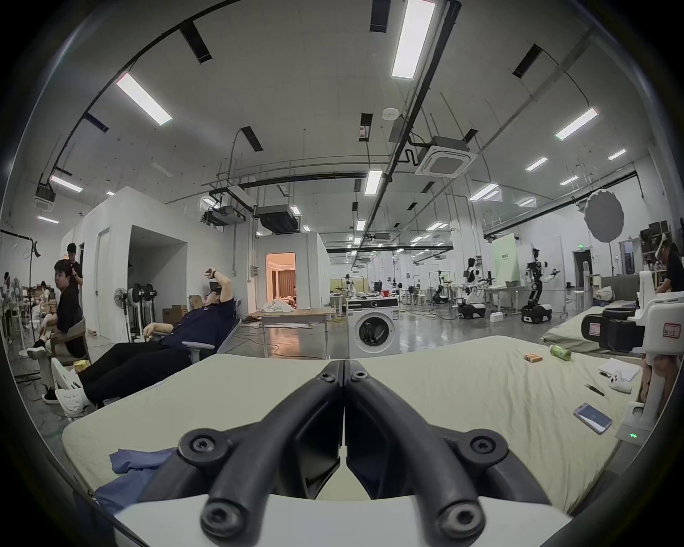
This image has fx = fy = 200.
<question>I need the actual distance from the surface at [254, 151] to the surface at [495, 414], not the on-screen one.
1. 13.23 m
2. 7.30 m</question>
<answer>2</answer>
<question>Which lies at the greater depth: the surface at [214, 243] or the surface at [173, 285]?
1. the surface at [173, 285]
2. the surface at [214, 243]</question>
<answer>2</answer>
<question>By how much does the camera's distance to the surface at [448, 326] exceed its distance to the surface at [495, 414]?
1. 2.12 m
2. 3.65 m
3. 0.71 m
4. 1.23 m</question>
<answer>2</answer>
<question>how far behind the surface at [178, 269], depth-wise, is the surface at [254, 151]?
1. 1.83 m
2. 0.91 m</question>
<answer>2</answer>
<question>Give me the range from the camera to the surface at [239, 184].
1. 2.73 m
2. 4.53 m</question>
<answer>2</answer>
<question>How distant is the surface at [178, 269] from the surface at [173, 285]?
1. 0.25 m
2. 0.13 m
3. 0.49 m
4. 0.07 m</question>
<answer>3</answer>
